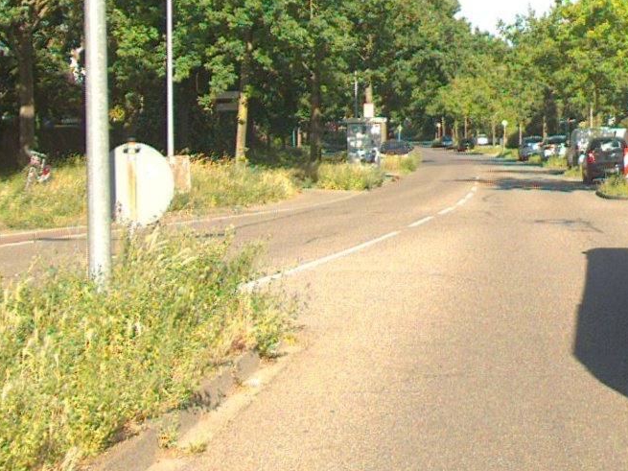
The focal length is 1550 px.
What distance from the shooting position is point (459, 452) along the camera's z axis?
25.6 ft

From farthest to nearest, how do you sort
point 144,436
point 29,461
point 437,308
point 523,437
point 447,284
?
point 447,284, point 437,308, point 523,437, point 144,436, point 29,461

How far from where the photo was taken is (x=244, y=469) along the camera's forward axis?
7.49 metres

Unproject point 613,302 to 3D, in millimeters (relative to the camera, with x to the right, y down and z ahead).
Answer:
(2837, 621, 14603)

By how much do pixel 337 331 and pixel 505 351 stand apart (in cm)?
176

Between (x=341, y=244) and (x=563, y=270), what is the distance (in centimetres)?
596

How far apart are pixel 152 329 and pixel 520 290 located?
25.7 feet

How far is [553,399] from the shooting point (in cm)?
927

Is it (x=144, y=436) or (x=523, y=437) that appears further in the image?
(x=523, y=437)

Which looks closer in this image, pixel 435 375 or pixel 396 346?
pixel 435 375

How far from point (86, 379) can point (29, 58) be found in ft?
147

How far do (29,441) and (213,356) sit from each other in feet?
7.61

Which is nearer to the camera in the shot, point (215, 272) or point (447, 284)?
point (215, 272)

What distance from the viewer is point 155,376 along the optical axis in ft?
26.7

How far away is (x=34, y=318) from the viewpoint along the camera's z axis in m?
8.36

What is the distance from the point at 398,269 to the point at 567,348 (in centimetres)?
728

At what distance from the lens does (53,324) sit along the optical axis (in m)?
8.85

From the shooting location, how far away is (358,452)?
7.94 m

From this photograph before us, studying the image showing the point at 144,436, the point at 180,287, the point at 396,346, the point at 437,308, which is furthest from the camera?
the point at 437,308

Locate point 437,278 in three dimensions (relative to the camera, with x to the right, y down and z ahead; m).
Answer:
(1.37, 0.46, 17.26)

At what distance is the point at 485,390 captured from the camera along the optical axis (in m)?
9.63

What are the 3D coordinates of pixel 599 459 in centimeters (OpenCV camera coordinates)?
(139, 105, 753)

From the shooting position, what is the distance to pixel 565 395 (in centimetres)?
938
